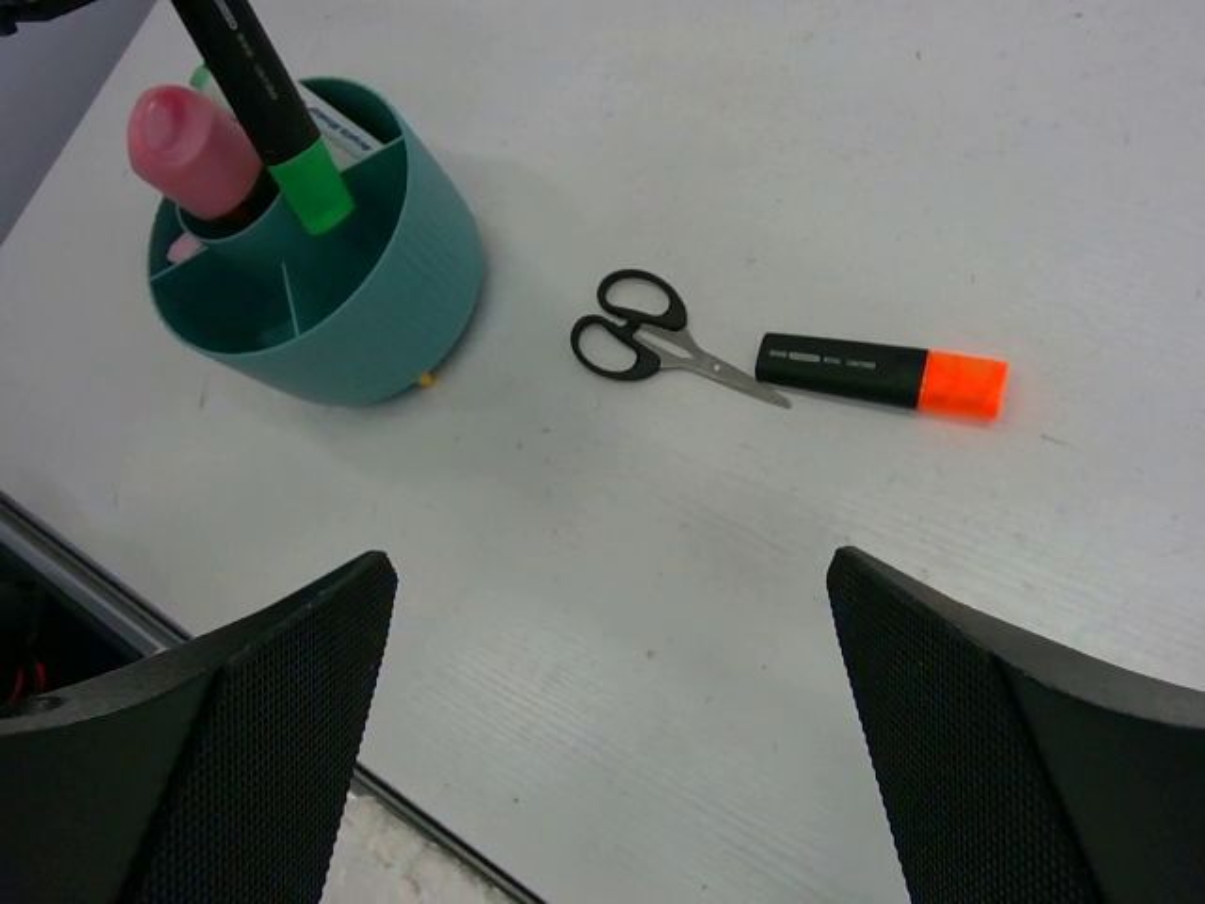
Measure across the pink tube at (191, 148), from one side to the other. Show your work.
Real size ≈ 4.1 cm
Opposite edges: (160, 193), (219, 110)
Size in pixels = √((219 − 160)² + (193 − 110)²) = 102 px
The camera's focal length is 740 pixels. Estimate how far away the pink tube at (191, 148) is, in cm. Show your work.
Depth = focal length × real size / size in pixels = 740 × 4.1 / 102 = 29.7 cm
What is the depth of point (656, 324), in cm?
37.3
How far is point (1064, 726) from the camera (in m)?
0.07
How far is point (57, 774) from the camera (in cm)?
6.1
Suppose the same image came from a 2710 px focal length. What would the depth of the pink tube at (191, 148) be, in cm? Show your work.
Depth = focal length × real size / size in pixels = 2710 × 4.1 / 102 = 108.9 cm
